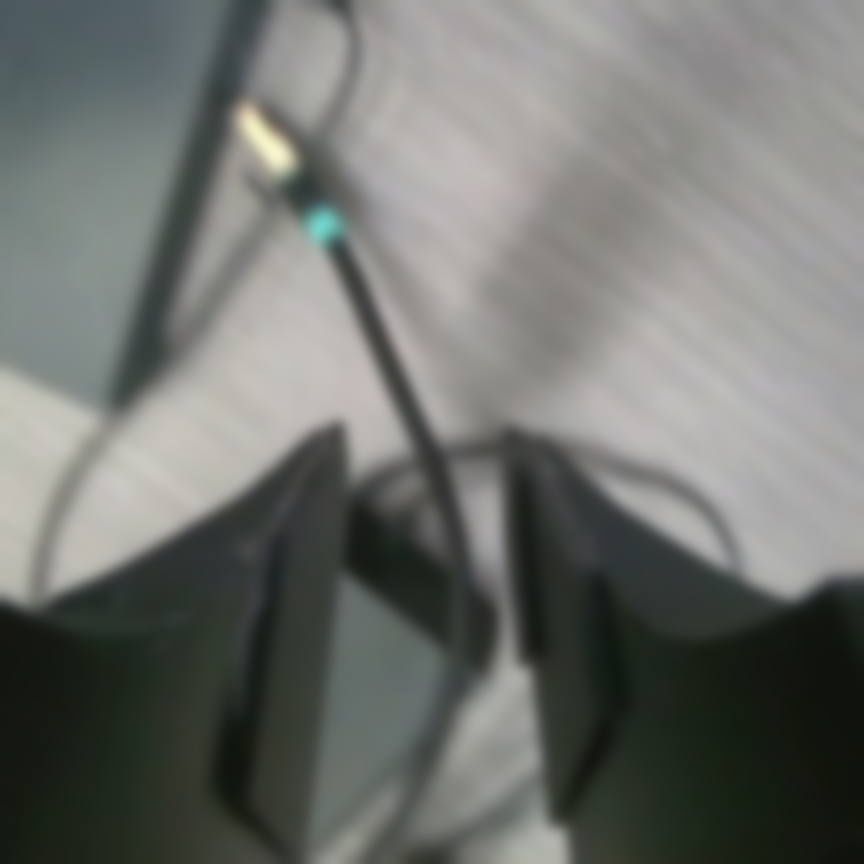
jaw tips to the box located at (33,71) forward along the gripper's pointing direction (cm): 11.3
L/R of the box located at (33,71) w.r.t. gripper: left
